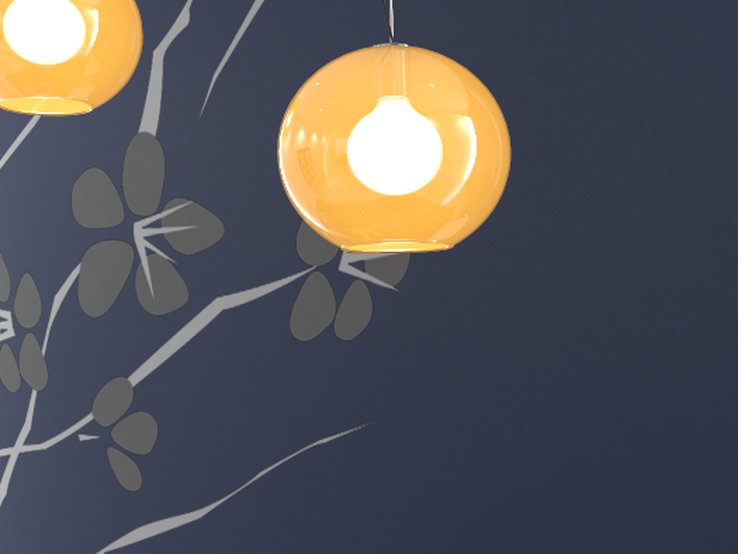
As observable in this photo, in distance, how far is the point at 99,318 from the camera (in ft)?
15.3

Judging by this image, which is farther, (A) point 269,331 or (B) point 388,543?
(A) point 269,331

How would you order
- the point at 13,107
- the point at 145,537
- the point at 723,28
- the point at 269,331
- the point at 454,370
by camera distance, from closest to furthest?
the point at 13,107
the point at 723,28
the point at 454,370
the point at 269,331
the point at 145,537

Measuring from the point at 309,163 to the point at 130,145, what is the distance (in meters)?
2.89

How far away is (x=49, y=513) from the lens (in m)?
4.79

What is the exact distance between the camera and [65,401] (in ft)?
15.6

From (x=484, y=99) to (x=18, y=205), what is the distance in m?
3.46

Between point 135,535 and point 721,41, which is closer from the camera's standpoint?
point 721,41

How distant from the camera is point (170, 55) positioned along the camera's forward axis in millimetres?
4481

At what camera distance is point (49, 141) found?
4862 millimetres

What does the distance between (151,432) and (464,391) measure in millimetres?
1333

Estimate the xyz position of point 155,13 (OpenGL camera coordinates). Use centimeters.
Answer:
(-75, 93, -454)

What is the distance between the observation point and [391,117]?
177cm

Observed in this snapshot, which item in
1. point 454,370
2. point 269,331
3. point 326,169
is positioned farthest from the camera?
point 269,331

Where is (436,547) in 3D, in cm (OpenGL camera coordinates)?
(20, -81, -370)

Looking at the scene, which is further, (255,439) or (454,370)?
(255,439)

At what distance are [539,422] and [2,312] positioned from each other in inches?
95.6

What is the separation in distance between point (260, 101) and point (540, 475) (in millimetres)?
1589

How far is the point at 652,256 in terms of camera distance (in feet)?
10.8

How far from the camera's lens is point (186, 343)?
438cm

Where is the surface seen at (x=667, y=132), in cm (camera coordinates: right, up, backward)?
(80, 39, -329)

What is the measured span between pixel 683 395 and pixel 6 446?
9.29 ft

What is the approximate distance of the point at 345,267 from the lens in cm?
396
